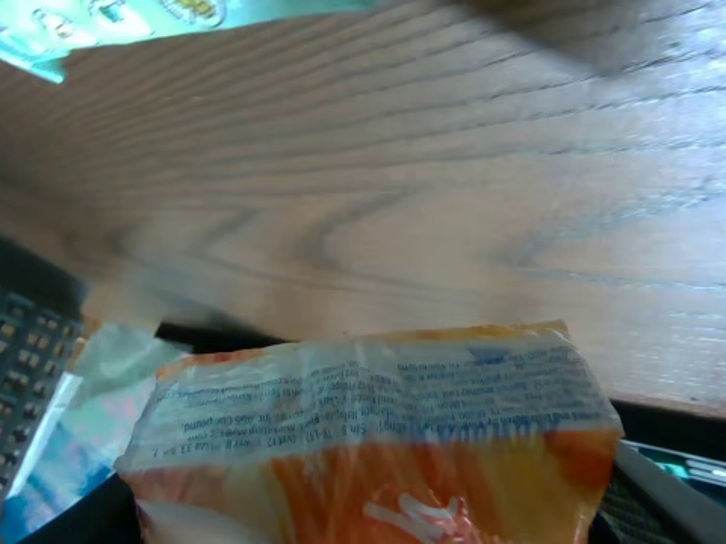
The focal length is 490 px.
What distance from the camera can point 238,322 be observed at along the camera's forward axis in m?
0.451

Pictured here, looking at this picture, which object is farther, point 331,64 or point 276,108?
point 276,108

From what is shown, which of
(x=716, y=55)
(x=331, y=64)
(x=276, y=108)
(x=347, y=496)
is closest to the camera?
(x=347, y=496)

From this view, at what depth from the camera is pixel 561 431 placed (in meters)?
0.066

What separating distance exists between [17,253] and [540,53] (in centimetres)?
55.0

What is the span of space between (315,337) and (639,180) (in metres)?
0.310

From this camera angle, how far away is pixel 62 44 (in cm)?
11.2

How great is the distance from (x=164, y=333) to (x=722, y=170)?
0.667 meters

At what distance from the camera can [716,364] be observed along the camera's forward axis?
0.630 feet

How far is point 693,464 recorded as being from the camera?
26.4cm

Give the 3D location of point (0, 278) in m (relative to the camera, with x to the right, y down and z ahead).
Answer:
(-0.357, 0.007, 0.480)

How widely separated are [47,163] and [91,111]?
9.4 cm

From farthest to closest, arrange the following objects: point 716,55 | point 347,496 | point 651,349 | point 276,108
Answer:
point 651,349, point 276,108, point 716,55, point 347,496

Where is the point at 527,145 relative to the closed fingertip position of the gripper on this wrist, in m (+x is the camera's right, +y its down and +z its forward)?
(0.041, -0.066, 0.027)

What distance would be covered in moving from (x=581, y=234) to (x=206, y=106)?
4.84 inches

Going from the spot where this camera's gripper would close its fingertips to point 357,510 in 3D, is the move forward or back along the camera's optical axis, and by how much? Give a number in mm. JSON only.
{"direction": "back", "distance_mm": 30}

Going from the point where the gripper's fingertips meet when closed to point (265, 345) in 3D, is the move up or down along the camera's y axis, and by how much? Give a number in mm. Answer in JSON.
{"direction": "down", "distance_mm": 42}

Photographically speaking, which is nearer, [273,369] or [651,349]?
[273,369]

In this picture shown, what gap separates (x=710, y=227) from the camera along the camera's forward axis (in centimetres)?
12.4

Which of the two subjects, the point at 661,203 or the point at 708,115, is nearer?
the point at 708,115

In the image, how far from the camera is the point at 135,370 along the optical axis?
1040 millimetres

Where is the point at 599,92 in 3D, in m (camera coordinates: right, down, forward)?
(0.049, -0.037, 0.101)

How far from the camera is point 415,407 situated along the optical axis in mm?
69

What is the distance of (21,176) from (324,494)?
307mm

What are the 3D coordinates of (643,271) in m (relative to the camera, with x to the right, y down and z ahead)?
(0.088, 0.000, 0.152)

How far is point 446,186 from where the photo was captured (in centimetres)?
14.9

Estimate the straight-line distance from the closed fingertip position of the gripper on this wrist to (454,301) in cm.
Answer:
14.1
